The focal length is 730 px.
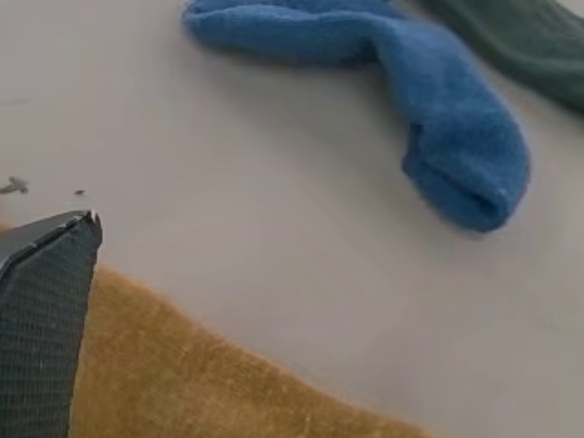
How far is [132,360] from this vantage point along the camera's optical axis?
0.176 metres

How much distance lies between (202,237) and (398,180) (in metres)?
0.075

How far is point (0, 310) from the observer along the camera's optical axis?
72 mm

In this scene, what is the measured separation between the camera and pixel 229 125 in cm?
25.0

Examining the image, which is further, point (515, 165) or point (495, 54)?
point (495, 54)

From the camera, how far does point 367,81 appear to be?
28.4cm

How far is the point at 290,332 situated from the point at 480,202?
0.080 m

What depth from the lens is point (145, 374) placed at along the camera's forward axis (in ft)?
0.573

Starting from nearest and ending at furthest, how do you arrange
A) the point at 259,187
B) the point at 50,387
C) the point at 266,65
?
the point at 50,387 < the point at 259,187 < the point at 266,65

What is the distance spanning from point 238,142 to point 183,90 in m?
0.031

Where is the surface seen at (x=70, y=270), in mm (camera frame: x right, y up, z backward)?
(-28, -6, -92)

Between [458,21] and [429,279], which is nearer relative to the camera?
[429,279]

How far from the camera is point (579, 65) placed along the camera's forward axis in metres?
0.302

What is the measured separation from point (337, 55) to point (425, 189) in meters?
0.065

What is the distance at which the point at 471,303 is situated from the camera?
22.3 centimetres

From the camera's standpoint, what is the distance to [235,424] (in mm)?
173

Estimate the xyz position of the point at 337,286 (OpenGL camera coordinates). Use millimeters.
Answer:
(13, -20, -216)

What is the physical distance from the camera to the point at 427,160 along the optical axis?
0.799 ft

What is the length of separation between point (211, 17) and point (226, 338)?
5.09 inches

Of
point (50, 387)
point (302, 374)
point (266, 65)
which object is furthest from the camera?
point (266, 65)

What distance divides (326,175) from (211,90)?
5.4 cm

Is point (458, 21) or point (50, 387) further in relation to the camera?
point (458, 21)

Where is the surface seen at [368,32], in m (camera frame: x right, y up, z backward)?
(0.027, 0.067, -0.257)
